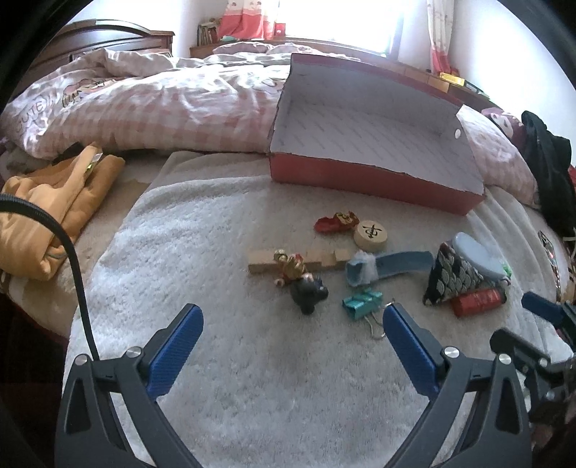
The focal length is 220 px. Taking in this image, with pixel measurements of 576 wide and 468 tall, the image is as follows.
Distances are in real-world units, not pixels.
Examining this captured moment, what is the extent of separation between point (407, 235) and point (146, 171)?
0.37m

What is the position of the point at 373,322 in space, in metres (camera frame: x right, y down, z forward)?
(0.057, 0.057, 0.141)

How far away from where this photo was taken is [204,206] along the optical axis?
0.21 metres

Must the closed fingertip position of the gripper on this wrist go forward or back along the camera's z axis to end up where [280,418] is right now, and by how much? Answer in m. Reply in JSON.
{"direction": "back", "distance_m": 0.035}

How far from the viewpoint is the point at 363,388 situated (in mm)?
109

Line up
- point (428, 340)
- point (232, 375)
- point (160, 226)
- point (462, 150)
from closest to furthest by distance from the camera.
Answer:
1. point (428, 340)
2. point (232, 375)
3. point (160, 226)
4. point (462, 150)

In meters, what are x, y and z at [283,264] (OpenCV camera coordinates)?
(-0.006, 0.014, 0.141)

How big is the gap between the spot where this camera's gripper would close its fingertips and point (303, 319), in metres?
0.02

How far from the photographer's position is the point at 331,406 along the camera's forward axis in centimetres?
10.2

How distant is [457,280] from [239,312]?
0.540 feet

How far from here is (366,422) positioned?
3.66 inches

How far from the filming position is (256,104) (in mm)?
282

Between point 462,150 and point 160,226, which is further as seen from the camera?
point 462,150

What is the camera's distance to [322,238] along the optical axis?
7.63 inches

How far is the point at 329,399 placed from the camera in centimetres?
10.5

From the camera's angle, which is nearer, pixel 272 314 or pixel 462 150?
pixel 272 314

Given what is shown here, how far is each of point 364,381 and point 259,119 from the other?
0.32 metres

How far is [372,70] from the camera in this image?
22.5 centimetres

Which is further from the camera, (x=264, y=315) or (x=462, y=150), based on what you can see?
(x=462, y=150)

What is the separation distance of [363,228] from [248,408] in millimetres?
166

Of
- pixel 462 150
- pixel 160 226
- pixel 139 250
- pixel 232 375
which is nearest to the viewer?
pixel 232 375

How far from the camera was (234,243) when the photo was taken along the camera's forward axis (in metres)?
0.18

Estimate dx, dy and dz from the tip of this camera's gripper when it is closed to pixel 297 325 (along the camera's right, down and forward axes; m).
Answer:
(0.004, 0.020, 0.007)

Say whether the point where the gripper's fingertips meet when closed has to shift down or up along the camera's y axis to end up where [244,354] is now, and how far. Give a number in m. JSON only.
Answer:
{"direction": "down", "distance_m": 0.035}

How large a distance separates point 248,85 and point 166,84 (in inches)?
6.11

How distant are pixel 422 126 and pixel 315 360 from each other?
388 millimetres

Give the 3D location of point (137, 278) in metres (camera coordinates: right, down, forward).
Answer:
(-0.130, 0.031, 0.149)
